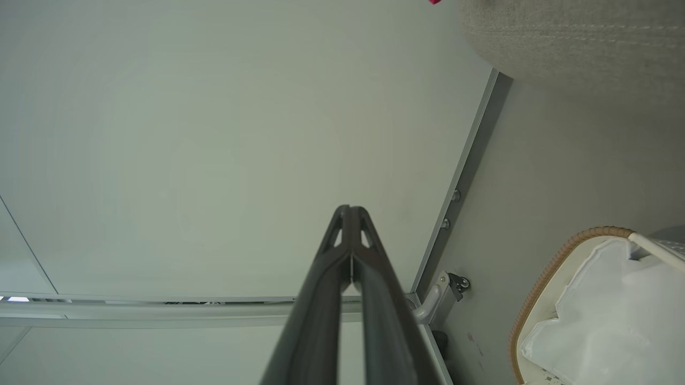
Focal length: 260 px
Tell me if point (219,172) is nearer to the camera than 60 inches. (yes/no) Yes.
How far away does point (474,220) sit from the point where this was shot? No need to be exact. 29 inches.
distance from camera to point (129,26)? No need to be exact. 19 inches.
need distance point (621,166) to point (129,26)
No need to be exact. 35 inches.
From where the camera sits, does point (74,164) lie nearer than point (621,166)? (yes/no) No.
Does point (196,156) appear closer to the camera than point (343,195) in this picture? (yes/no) Yes.
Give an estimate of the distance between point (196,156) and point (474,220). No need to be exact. 29 inches.
